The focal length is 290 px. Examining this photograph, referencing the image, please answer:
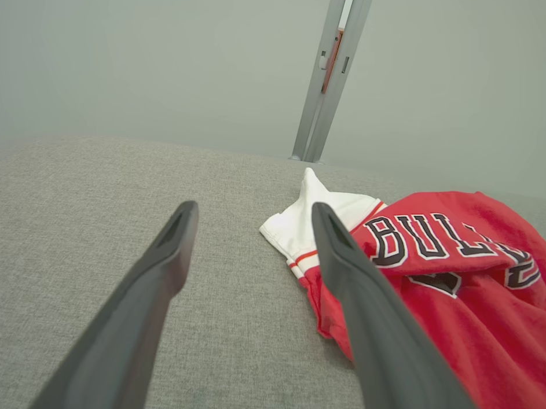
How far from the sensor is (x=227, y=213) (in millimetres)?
287

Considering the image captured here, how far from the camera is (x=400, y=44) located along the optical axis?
2.063ft

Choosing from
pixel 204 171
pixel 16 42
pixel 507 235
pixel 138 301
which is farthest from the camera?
pixel 16 42

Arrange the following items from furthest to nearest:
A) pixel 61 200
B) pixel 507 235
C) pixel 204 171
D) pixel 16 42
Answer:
pixel 16 42
pixel 204 171
pixel 507 235
pixel 61 200

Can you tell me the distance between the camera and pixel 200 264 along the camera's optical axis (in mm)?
228

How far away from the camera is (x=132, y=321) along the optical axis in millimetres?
61

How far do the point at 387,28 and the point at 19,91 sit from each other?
0.876 meters

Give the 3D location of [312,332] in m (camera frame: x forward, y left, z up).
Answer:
(0.204, -0.027, -0.091)

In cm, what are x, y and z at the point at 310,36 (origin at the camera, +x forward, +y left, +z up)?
(61.1, -8.2, 37.1)

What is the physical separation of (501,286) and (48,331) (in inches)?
12.82

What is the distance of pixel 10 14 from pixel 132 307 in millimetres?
829

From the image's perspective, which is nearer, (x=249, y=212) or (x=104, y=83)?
(x=249, y=212)

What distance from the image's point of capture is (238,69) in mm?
636

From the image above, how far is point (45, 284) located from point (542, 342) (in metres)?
0.346

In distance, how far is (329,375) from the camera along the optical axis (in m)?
0.184

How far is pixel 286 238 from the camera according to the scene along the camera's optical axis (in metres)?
0.259

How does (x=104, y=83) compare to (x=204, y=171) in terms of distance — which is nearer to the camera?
(x=204, y=171)

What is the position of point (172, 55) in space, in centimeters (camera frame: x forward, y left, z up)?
(60.5, 22.8, 34.0)

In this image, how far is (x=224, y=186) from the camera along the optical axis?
33.0cm

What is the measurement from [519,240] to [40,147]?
55.5cm

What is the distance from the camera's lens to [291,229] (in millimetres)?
268

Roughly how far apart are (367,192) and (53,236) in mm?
358

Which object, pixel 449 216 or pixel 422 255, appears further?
pixel 449 216
